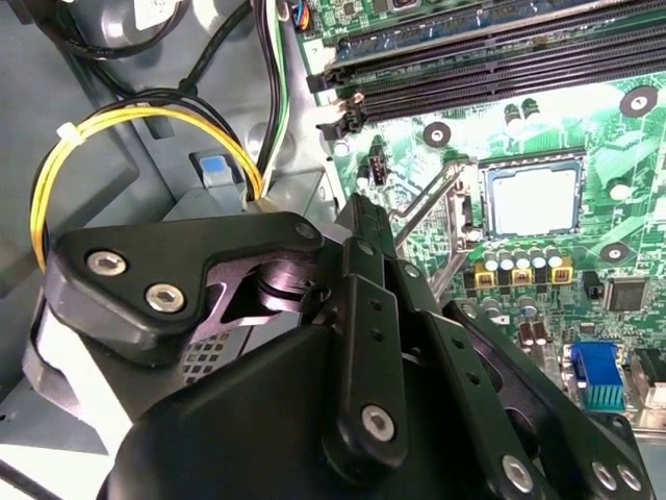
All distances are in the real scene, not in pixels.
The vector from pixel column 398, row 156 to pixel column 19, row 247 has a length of 16.3 cm.
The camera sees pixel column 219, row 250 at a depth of 9.0 cm.
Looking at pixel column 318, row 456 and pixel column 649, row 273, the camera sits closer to pixel column 318, row 456.
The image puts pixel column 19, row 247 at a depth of 16.2 cm.
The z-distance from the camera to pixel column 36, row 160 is 17.0 cm.
